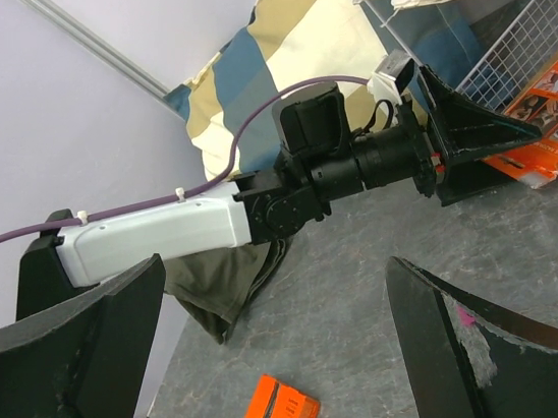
(1) What's the z-distance of the spot at 22,39 from the camera, in cm? Use a full sentence.
Solution: Seen from the camera, the spot at 22,39 lies at a depth of 87.5 cm.
(2) Of the two, the spot at 260,175 and the spot at 145,318, which one is farther back? Use a full sentence.
Solution: Between the spot at 145,318 and the spot at 260,175, the one that lies farther from the camera is the spot at 260,175.
(3) Give the depth of the spot at 387,222 relative to the camera. Measure in cm. Use a full sentence.
Solution: The z-distance from the camera to the spot at 387,222 is 54.6 cm.
